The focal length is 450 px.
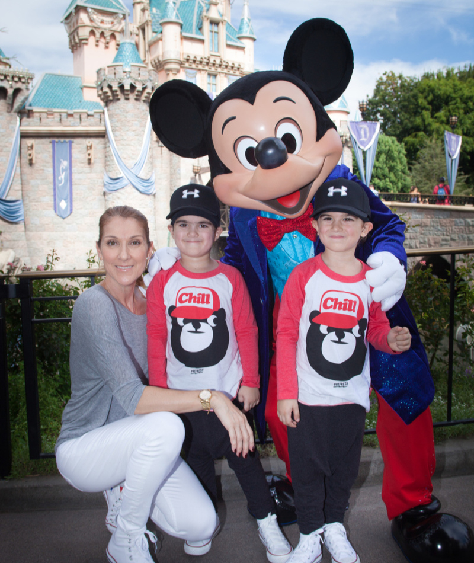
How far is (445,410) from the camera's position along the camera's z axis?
2832 millimetres

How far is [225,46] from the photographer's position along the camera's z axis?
24.6 metres

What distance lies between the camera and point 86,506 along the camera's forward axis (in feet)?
6.88

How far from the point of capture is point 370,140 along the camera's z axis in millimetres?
17078

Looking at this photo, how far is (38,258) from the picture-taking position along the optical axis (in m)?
17.3

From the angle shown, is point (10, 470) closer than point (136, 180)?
Yes

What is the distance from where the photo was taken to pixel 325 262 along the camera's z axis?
162 centimetres

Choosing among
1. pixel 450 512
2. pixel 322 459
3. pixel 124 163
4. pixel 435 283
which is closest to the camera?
pixel 322 459

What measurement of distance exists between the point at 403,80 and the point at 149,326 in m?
33.9

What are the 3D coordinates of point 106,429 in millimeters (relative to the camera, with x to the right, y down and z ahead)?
(-472, 536, 1638)

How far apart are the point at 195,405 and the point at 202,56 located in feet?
83.4

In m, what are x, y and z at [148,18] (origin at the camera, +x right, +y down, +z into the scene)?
(-4.81, -14.28, 24.53)

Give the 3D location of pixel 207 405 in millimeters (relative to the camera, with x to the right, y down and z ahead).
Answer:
(-104, 429, 1566)

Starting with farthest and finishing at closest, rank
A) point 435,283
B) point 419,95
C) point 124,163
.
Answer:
point 419,95, point 124,163, point 435,283

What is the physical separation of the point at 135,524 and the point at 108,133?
17.3 metres

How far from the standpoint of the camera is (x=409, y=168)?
29047 mm

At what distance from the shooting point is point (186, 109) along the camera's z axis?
187cm

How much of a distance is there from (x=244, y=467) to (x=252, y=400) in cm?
25

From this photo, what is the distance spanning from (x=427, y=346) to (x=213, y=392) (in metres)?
2.52

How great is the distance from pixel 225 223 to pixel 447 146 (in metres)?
9.69

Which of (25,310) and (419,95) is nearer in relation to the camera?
(25,310)

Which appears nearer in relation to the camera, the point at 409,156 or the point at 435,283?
the point at 435,283

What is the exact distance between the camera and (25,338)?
2.21 m
